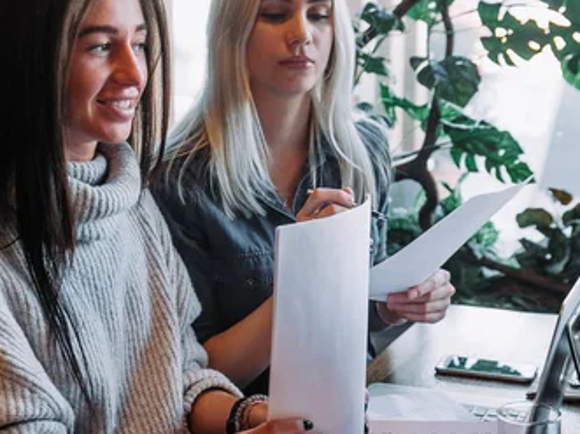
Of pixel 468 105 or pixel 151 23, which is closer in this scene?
pixel 151 23

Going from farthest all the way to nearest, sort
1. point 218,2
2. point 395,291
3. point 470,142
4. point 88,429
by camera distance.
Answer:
point 470,142 → point 218,2 → point 395,291 → point 88,429

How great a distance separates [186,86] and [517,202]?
3.51 ft

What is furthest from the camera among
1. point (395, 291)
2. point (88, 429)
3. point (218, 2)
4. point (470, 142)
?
point (470, 142)

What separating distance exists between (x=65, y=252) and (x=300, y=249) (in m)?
0.36

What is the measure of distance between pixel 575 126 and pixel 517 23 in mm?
344

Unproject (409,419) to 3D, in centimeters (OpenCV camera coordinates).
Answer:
(15, 25, 134)

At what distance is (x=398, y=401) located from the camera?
1429 mm

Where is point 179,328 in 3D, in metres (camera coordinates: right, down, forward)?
(-0.15, 0.15, 1.45)

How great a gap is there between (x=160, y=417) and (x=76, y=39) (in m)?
0.47

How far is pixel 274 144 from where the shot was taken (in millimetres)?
2051

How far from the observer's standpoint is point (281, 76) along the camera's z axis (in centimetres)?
194

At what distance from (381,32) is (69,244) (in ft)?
6.25

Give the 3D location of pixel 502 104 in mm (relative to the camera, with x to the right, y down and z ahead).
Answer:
(597, -318, 3072)

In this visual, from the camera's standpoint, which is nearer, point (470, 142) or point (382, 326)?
point (382, 326)

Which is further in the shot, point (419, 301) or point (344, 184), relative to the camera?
point (344, 184)

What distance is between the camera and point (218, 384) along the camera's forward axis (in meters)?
1.43

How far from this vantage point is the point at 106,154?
1.41m

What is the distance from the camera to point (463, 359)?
1632 mm

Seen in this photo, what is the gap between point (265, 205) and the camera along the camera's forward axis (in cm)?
191

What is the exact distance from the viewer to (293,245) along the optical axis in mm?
986

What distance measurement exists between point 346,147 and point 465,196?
3.86ft

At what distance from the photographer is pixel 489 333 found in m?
1.81
